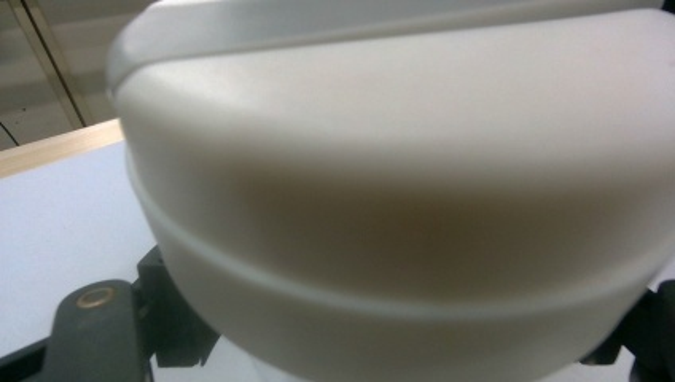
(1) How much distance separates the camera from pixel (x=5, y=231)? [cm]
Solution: 20.9
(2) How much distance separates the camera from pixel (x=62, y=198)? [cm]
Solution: 23.5
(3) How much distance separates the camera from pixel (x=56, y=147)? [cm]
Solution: 33.1
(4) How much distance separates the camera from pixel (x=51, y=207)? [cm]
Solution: 22.7
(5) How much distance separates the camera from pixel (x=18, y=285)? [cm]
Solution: 17.8
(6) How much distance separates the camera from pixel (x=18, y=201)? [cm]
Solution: 23.1
